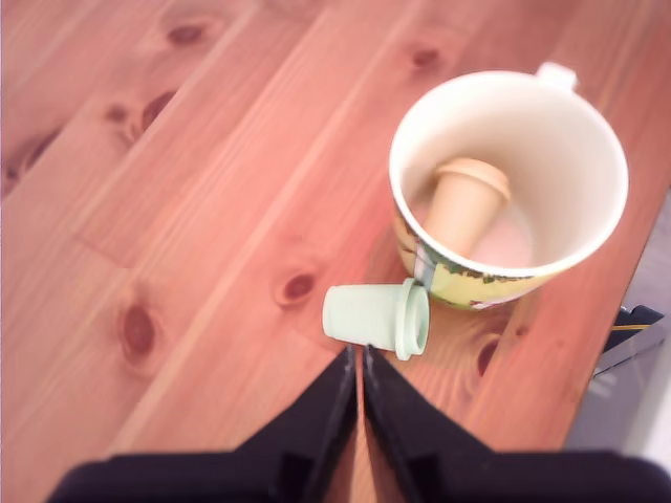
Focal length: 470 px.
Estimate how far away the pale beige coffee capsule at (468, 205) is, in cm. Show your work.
True size ~ 3.0 cm
Edges: (437, 183), (491, 221)
Apparent size = sqrt((491 - 437)**2 + (221 - 183)**2) = 66 px
Distance = focal length * true size / apparent size = 470 * 3.0 / 66 = 21.4 cm
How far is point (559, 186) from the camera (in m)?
0.203
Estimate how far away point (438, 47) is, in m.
0.288
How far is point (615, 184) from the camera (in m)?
0.166
